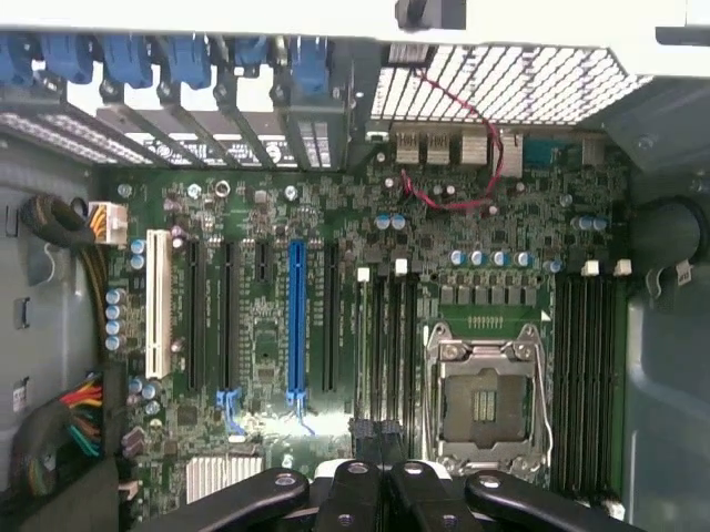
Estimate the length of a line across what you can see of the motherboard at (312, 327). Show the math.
Actual size ≈ 27.6 cm
Opposite edges: (106, 345), (555, 306)
Size in pixels = √((555 − 106)² + (345 − 306)²) = 451 px
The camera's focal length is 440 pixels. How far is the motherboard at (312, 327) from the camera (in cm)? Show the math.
Depth = focal length × actual size / size in pixels = 440 × 27.6 / 451 = 26.9 cm
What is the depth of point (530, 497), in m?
0.087
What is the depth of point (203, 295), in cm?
26.4
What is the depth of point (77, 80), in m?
0.152
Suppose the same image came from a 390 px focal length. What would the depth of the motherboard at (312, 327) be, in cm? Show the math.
Depth = focal length × actual size / size in pixels = 390 × 27.6 / 451 = 23.9 cm
